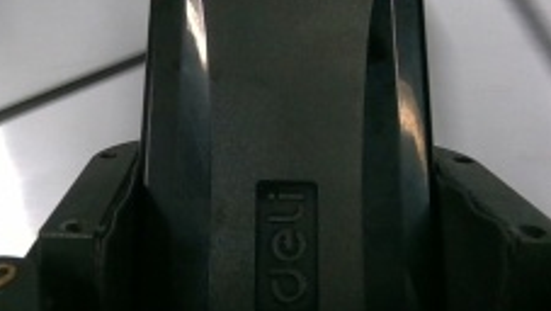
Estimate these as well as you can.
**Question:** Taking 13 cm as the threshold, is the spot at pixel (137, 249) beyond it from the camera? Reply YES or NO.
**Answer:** NO

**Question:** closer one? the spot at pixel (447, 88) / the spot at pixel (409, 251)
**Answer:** the spot at pixel (409, 251)

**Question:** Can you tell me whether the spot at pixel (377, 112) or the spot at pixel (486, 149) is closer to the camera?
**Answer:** the spot at pixel (377, 112)

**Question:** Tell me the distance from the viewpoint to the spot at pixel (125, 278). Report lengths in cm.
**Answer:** 6.9 cm

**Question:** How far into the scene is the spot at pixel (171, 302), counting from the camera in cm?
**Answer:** 7.3 cm

